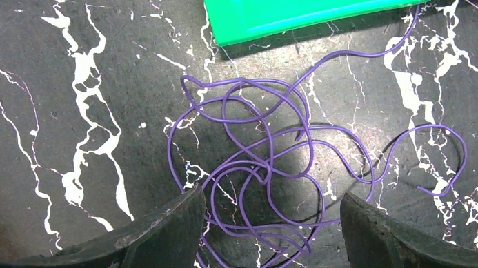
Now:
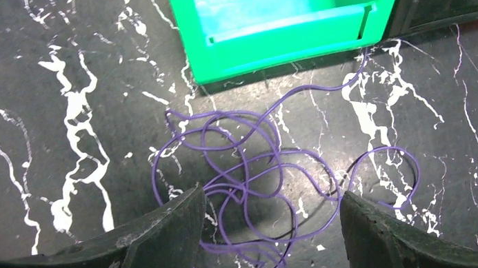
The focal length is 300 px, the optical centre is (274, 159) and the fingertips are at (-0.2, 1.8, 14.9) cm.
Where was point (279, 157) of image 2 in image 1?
[308, 133]
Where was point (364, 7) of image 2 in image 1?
out of view
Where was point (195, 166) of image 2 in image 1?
[215, 140]
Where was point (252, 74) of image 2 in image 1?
[280, 36]
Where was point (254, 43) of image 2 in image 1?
out of view
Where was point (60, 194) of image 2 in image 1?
[70, 166]
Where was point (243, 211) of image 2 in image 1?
[265, 192]
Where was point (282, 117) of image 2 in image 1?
[313, 87]
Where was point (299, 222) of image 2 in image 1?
[326, 205]
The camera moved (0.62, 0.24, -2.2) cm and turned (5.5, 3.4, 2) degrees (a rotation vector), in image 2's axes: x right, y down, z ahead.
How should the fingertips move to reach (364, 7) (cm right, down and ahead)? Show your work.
Match in image 1: out of view, so can't triangulate
Depth by eye ≈ 16.9 cm
Right of the camera = (x − centre x) × depth / focal length = (364 − 274) × 16.9 / 300 = 5.1 cm
Down from the camera = (y − centre y) × depth / focal length = (7 − 159) × 16.9 / 300 = -8.6 cm
From the fingertips = (right, down, depth) − fingertips = (5.1, -8.6, 16.9) − (-0.2, 1.8, 14.9) = (5.3, -10.4, 2.0) cm
Would closing now pinch that exact spot? no
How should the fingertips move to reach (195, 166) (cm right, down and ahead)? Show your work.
Match in image 1: (215, 140)
Lens distortion: small
Without the rotation = (215, 140) rotated by (-5.5, -3.4, -2) degrees = (196, 171)
Shift in y = 171 − 166 = 5 px, too small to triangulate
Depth by eye ≈ 20.4 cm
Right of the camera = (x − centre x) × depth / focal length = (195 − 274) × 20.4 / 300 = -5.4 cm
Down from the camera = (y − centre y) × depth / focal length = (166 − 159) × 20.4 / 300 = 0.5 cm
From the fingertips = (right, down, depth) − fingertips = (-5.4, 0.5, 20.4) − (-0.2, 1.8, 14.9) = (-5.2, -1.3, 5.5) cm
Would closing now pinch that exact spot? no
